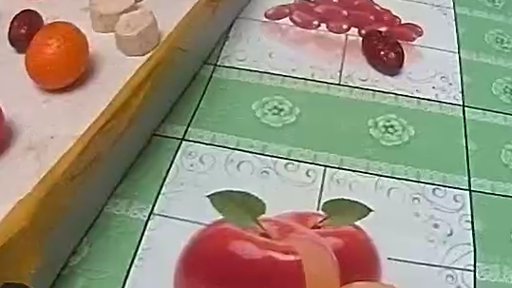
To reach the beige fruit chunk seen at x=138, y=36 from the image centre, should the gripper move towards or away from the image's right edge?

Away from.

Would a left-to-right scan of this photo reach the beige fruit chunk seen at x=138, y=36 before the small orange seen at x=59, y=48?

No.

